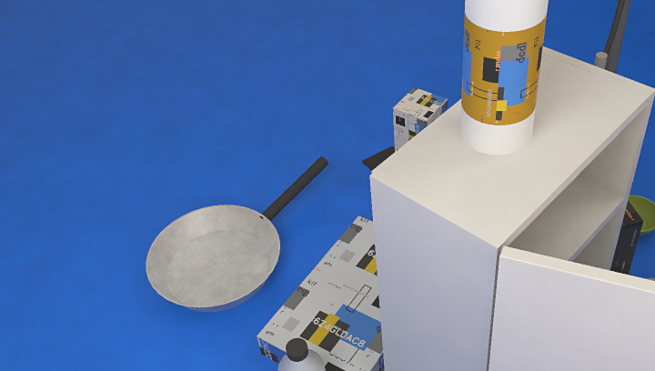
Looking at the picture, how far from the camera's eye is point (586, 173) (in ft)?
3.173

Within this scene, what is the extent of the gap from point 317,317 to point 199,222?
13.61 inches

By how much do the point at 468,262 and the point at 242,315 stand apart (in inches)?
25.06

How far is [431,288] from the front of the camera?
2.693ft

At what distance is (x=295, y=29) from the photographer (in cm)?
193.5

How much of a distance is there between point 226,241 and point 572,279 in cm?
84.8

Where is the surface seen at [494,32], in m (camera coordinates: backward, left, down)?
(-0.688, -0.153, -0.140)

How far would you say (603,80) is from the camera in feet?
2.823

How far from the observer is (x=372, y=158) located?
1.545 metres

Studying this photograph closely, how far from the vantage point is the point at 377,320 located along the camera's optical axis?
1194 millimetres

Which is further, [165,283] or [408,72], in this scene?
[408,72]

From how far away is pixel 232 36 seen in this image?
6.357 feet

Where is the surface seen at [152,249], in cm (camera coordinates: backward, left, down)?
(-136.4, 31.6, 11.6)

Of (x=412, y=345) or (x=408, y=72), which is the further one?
(x=408, y=72)

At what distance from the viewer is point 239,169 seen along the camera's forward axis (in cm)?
156.4

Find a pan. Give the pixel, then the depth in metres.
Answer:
(219, 252), 1.397 metres

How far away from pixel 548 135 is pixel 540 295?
7.37 inches

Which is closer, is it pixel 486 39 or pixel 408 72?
pixel 486 39
